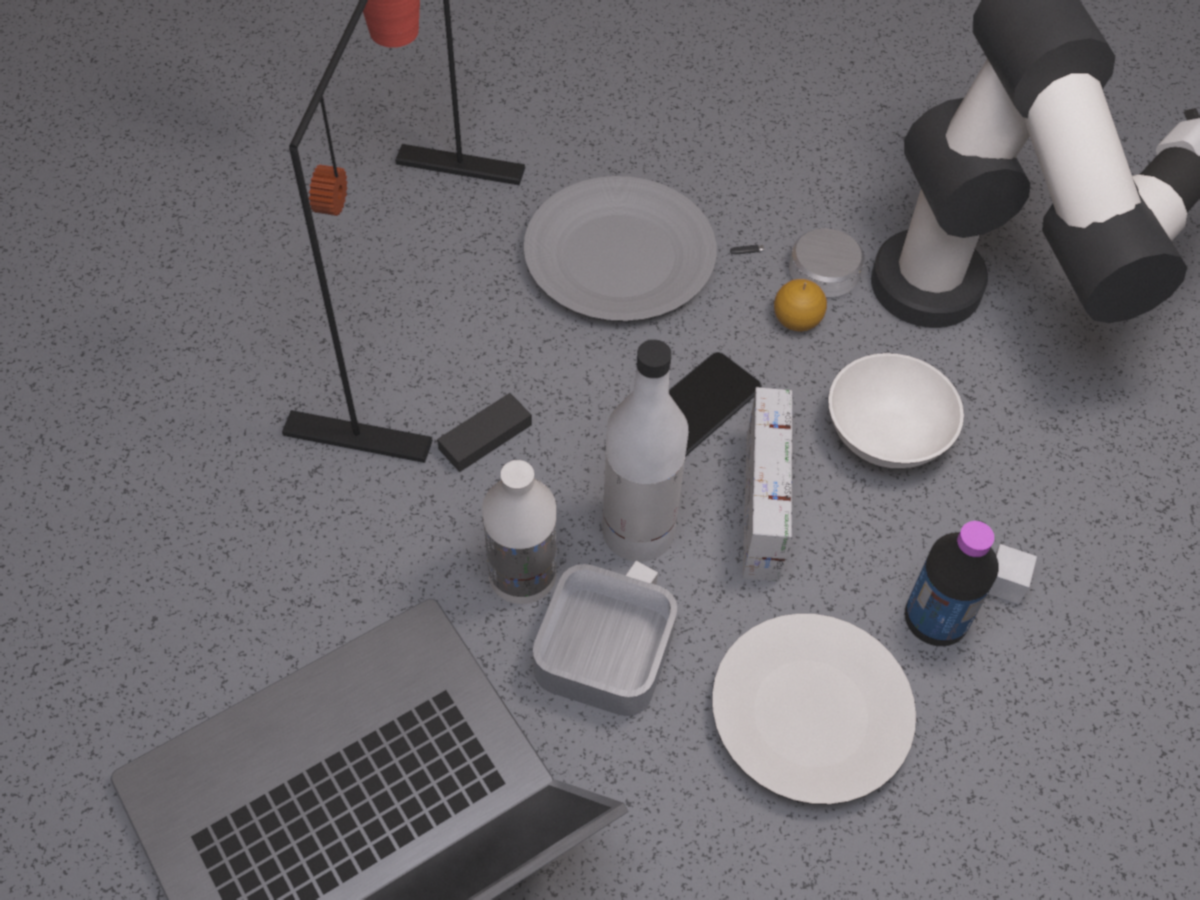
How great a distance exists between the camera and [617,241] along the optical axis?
1.646 m

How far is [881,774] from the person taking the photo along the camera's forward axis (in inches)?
49.71

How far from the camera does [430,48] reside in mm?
1838

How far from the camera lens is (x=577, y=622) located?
4.469ft

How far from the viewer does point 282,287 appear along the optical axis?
62.98 inches

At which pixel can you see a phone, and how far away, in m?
[712, 396], 1.515 m

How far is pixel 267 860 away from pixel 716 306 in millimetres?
787

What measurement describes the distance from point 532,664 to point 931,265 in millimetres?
639

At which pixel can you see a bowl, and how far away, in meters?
(895,410), 1.514 meters

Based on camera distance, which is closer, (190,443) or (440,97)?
(190,443)

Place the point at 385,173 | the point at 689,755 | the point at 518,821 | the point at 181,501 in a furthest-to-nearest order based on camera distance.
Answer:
the point at 385,173, the point at 181,501, the point at 689,755, the point at 518,821

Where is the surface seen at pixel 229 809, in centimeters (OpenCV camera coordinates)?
(-33.7, 32.7, 124.0)

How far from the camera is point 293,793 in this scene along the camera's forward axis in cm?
124.9

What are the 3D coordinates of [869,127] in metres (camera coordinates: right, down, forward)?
(0.350, -0.419, 1.772)

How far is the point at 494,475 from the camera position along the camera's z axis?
1.461 metres

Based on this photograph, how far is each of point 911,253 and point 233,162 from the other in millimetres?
841

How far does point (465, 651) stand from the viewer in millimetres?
1332

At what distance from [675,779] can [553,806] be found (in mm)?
158

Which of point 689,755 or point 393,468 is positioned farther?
point 393,468
